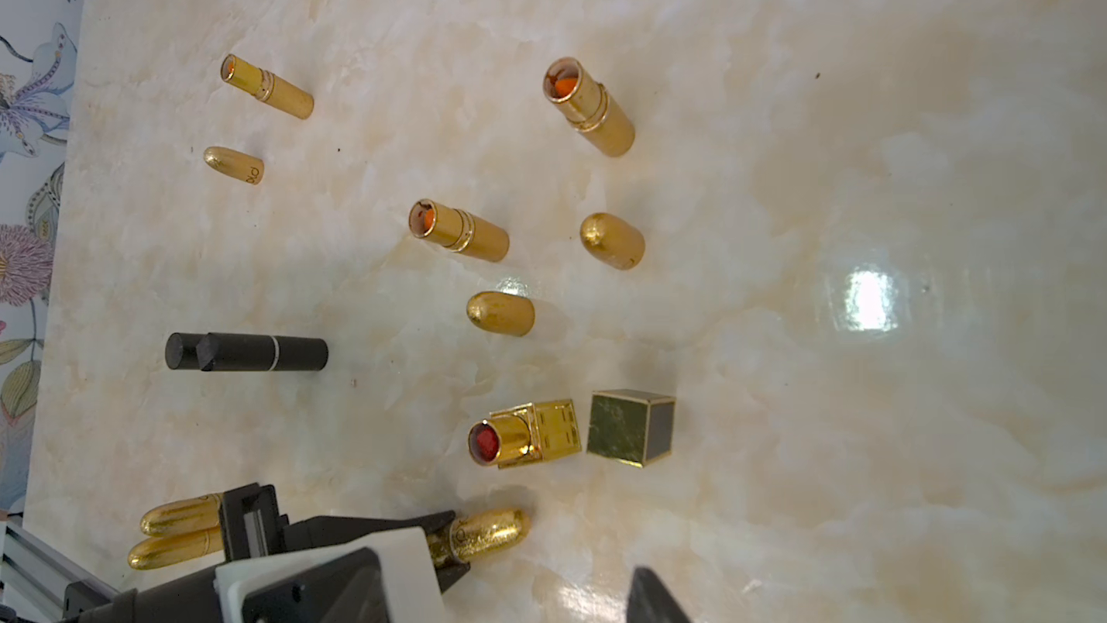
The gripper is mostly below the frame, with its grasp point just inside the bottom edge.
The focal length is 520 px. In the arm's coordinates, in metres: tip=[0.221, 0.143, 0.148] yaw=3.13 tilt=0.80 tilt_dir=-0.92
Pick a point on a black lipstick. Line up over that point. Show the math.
Black lipstick: pixel (249, 354)
Going straight down, the gripper lands at: (690, 487)
Gap right in the image ≈ -0.228 m
Gap up in the image ≈ 0.052 m
Image right, in the arm's axes = (cos(yaw), sin(yaw)) = (cos(3.13), sin(3.13)) = (-1.000, 0.012)
Image up, in the arm's axes = (-sin(yaw), cos(yaw)) = (-0.012, -1.000)
Move = gap right × image right + gap up × image up = -0.228 × (-1.000, 0.012) + 0.052 × (-0.012, -1.000) = (0.227, -0.055) m
New position = tip + move = (0.221, 0.143) + (0.227, -0.055) = (0.448, 0.088) m
Distance to move = √(0.227² + (-0.055)²) = 0.234 m
Lined up before the move (within 0.02 m)? 0.234 ≥ 0.02, so no
